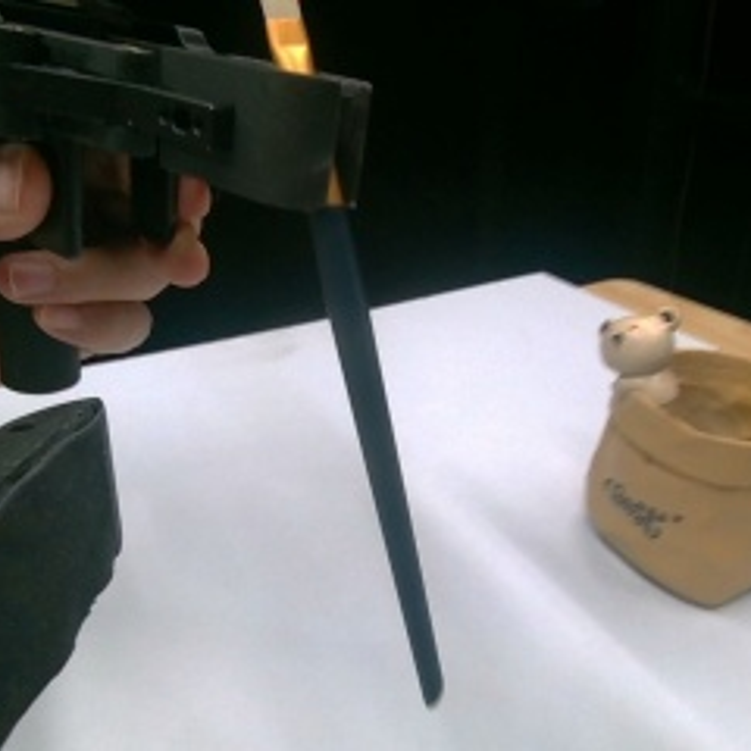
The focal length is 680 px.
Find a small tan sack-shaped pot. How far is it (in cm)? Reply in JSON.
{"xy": [689, 461], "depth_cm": 24.1}
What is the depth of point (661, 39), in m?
1.220
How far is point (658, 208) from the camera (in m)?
1.381
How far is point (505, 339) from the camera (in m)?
0.502
